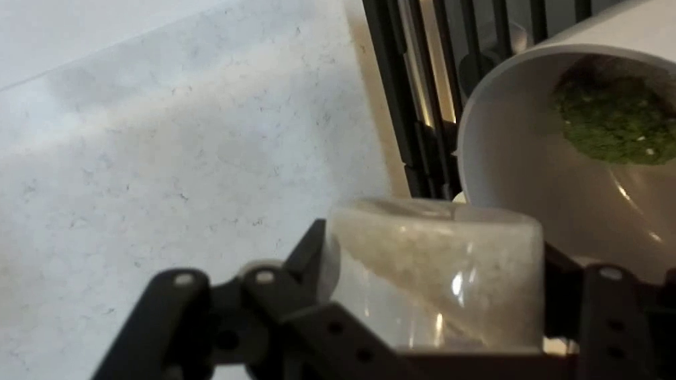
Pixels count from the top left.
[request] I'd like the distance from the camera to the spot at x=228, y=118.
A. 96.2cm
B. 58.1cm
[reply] B
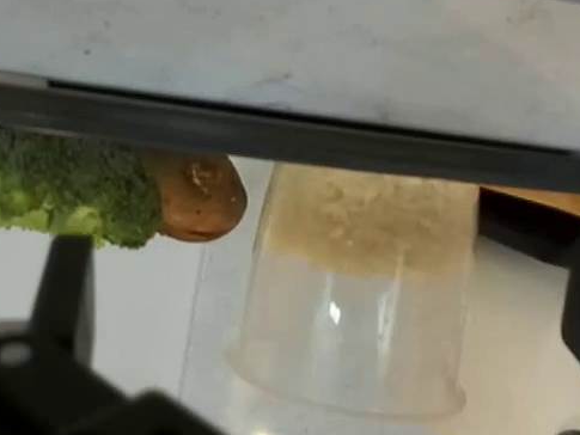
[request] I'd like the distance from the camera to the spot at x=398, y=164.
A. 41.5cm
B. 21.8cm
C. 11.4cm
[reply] B
